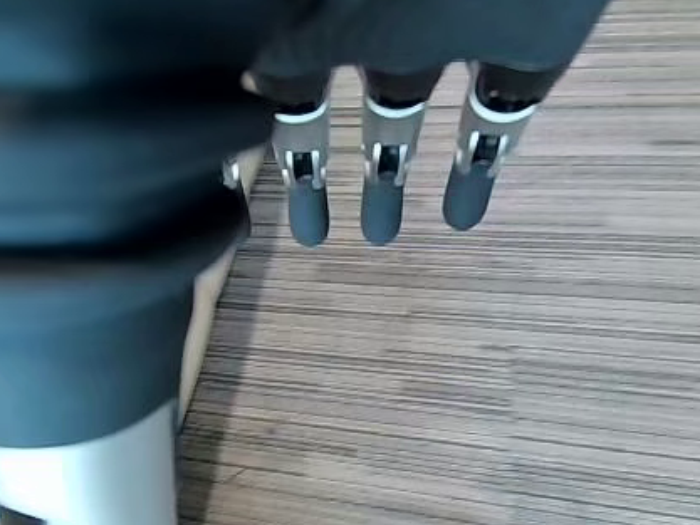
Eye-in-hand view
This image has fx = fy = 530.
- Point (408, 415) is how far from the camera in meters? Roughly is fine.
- 0.62 metres
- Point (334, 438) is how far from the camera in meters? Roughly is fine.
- 0.61 metres
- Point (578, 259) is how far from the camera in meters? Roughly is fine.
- 0.71 metres
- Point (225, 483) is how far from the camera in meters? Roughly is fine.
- 0.59 metres
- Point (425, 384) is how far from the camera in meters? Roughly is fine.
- 0.64 metres
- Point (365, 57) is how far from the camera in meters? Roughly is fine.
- 0.08 metres
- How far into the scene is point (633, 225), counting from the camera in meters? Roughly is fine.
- 0.73 metres
